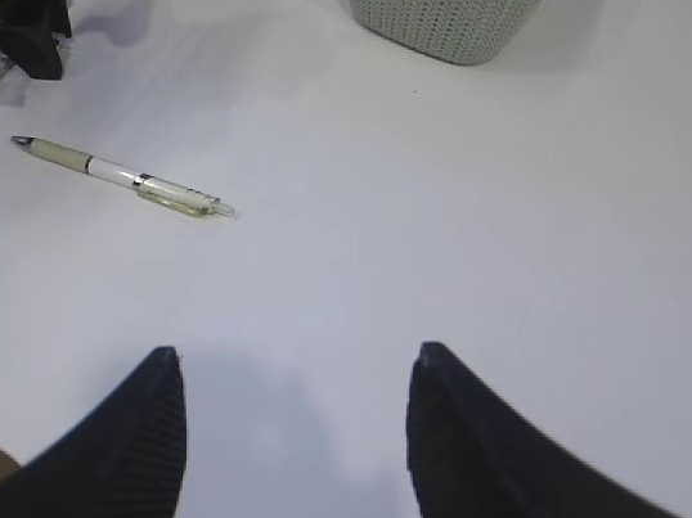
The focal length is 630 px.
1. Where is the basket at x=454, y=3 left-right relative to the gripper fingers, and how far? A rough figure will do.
Maybe 5 inches right.
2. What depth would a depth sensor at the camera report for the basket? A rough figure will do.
Maybe 17 inches.
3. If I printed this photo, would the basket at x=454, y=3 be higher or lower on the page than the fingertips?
In the photo, the basket at x=454, y=3 appears higher than the fingertips.
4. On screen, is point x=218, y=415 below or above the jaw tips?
Point x=218, y=415 appears below the jaw tips in the image.
